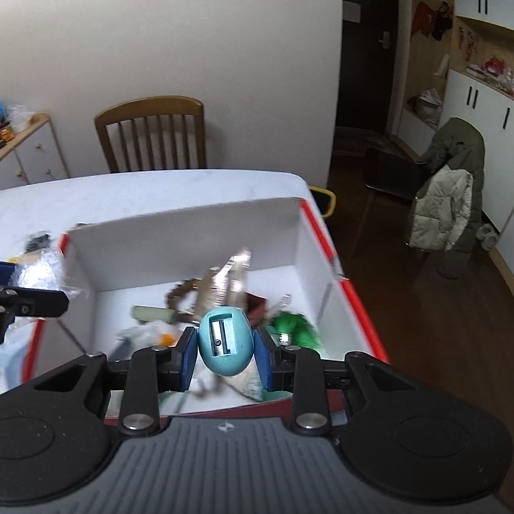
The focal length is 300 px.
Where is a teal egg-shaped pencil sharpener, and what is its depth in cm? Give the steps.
Pixel: (227, 343)
Edge pixels: (226, 306), (226, 376)
Span in the image = 376 - 306 = 70 px
Physical span ≈ 3.4 cm
Depth = focal length * physical span / span in the image = 300 * 3.4 / 70 = 14.6 cm
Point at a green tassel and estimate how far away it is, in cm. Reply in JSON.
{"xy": [303, 334], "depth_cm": 30.1}
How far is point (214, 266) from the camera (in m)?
0.371
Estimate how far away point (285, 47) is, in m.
0.894
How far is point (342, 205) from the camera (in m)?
1.784
